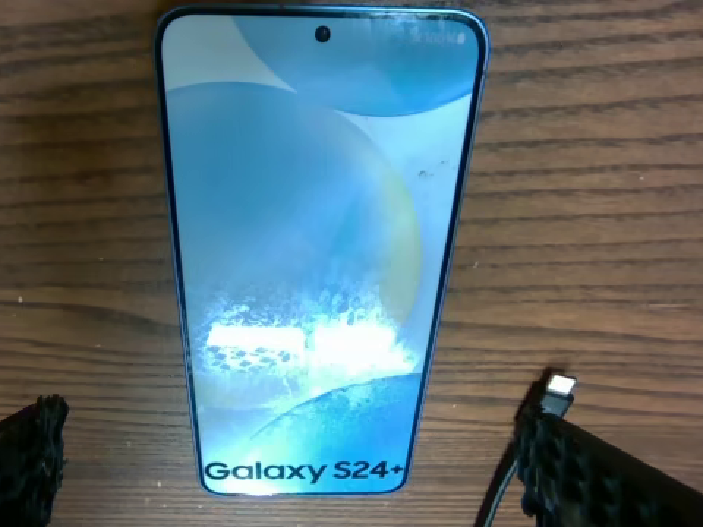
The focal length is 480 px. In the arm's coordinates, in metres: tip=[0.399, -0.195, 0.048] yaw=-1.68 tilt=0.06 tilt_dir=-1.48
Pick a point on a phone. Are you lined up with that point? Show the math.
Phone: pixel (321, 95)
Spot straight below the gripper: (286, 311)
Offset right in the image ≈ 0.007 m
Offset up in the image ≈ 0.060 m
Image right, in the arm's axes = (cos(yaw), sin(yaw)) = (cos(-1.68), sin(-1.68)) = (-0.109, -0.994)
Image up, in the arm's axes = (-sin(yaw), cos(yaw)) = (0.994, -0.109)
Move = offset right × image right + offset up × image up = 0.007 × (-0.109, -0.994) + 0.060 × (0.994, -0.109) = (0.059, -0.013) m
Goal = tip + move = (0.399, -0.195) + (0.059, -0.013) = (0.458, -0.208) m
Distance to move = √(0.059² + (-0.013)²) = 0.060 m
Lined up (within 0.02 m)? 0.060 ≥ 0.02, so no
